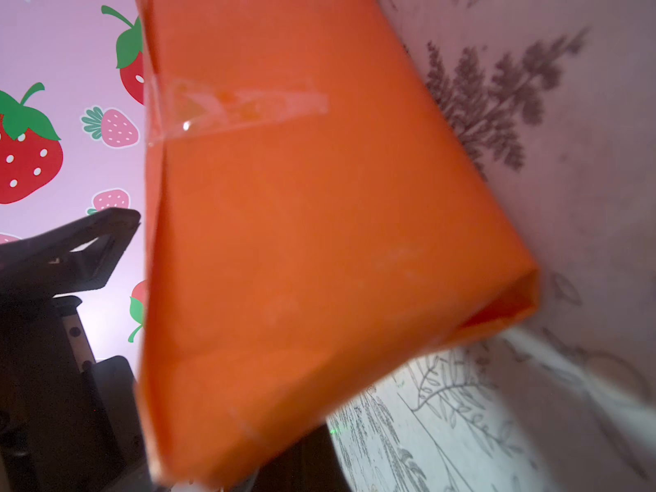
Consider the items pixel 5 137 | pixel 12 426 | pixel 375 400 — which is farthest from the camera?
pixel 5 137

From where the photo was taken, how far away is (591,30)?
4.7 centimetres

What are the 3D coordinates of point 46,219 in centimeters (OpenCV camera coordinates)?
(-56.7, -5.0, 49.7)

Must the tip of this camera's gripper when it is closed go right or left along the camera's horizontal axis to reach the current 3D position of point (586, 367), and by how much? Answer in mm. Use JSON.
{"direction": "right", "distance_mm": 56}

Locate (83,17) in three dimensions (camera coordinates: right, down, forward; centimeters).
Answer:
(-43.2, -37.6, 43.5)

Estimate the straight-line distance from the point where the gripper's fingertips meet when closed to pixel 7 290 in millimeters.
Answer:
126

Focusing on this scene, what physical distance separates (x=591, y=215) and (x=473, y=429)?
66 millimetres

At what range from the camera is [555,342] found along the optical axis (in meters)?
0.060

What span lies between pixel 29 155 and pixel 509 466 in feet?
2.469

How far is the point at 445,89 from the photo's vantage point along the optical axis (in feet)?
0.249

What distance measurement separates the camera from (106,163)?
50.5cm

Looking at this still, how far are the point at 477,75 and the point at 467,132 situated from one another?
0.038 feet

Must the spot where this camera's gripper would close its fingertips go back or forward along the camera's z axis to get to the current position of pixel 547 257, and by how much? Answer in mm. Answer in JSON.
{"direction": "back", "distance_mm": 37}

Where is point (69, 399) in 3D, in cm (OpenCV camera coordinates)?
(-10.4, 5.7, 10.1)

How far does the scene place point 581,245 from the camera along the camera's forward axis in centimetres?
5.3

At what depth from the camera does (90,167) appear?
1.633ft

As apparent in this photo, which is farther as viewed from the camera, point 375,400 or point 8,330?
point 375,400

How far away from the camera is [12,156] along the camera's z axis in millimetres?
454

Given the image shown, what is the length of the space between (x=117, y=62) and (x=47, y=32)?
0.364 ft

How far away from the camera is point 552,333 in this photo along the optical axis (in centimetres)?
6.0

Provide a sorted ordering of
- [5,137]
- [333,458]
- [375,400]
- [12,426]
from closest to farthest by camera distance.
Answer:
[333,458]
[12,426]
[375,400]
[5,137]

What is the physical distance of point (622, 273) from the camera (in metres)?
0.048

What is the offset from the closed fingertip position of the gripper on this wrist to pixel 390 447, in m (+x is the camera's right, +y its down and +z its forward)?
(0.041, 0.050, 0.056)

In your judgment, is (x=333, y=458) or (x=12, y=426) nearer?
(x=333, y=458)

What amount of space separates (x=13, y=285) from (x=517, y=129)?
17.7cm

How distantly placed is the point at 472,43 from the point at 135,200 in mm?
647

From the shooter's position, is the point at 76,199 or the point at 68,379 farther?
the point at 76,199
